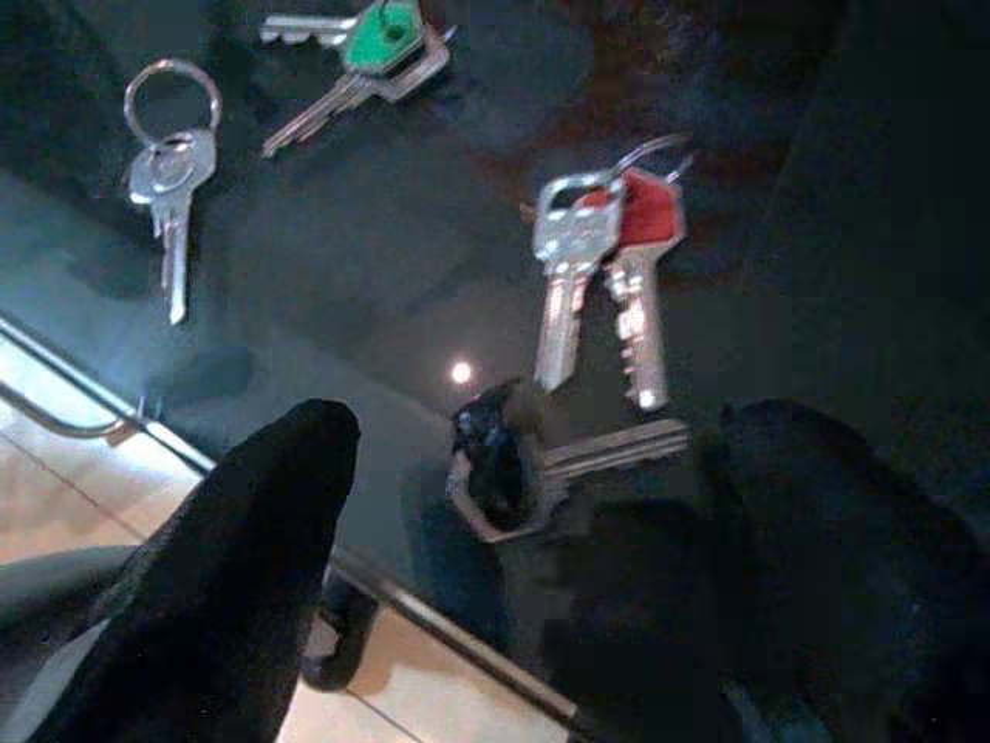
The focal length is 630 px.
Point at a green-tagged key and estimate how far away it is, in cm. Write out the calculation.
Location: (387, 34)
Edge pixels: (348, 37), (423, 37)
Size in the image = 423 - 348 = 75 px
Actual size: about 2.0 cm
Distance from the camera = focal length * actual size / size in the image = 630 * 2.0 / 75 = 16.8 cm
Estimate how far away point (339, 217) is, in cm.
15.6
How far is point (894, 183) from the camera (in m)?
0.13
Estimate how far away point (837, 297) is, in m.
0.12
